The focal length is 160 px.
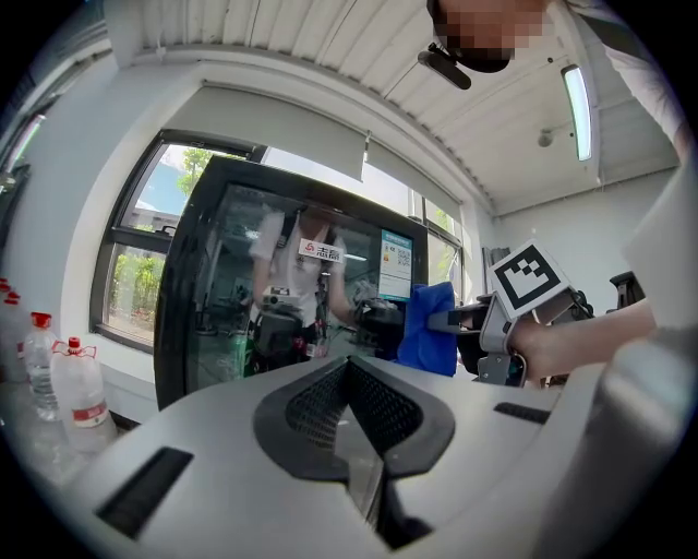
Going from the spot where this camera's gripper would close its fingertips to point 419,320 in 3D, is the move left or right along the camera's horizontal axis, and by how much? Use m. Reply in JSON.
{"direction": "right", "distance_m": 0.105}

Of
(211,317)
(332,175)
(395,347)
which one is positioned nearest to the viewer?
(211,317)

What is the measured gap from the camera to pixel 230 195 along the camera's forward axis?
0.172 meters

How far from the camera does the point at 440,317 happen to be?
217mm

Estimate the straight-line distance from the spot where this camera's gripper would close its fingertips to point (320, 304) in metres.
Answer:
0.111

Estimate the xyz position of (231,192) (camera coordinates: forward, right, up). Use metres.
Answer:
(0.172, -0.147, 0.107)

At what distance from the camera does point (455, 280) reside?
2122mm

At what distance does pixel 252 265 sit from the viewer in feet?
0.591

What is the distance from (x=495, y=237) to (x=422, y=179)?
2.010 m

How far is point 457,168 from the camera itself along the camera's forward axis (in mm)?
1733

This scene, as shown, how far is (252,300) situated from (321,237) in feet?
0.388

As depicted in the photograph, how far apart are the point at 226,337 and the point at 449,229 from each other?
2652 millimetres

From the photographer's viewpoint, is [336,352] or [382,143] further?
[382,143]

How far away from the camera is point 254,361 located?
169 mm

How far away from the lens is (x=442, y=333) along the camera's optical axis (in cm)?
22.2

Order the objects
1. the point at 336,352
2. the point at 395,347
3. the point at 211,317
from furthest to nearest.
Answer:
the point at 395,347 > the point at 336,352 > the point at 211,317

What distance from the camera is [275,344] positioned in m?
0.182

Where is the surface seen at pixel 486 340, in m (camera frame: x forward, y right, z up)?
(0.133, 0.144, -0.065)

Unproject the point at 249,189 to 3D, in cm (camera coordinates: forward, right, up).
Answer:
(18.2, -12.7, 11.4)

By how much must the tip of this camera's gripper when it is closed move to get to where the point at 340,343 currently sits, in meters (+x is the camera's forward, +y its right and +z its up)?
(0.106, -0.016, -0.038)

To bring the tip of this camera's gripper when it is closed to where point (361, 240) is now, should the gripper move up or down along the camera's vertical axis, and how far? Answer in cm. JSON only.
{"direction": "up", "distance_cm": 10.7}

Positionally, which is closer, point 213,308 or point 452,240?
point 213,308

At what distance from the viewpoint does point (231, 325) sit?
0.537 feet

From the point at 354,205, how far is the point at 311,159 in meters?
1.224

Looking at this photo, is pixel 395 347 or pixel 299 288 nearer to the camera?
pixel 299 288

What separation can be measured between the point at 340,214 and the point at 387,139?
6.282ft

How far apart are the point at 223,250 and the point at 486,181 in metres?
3.386
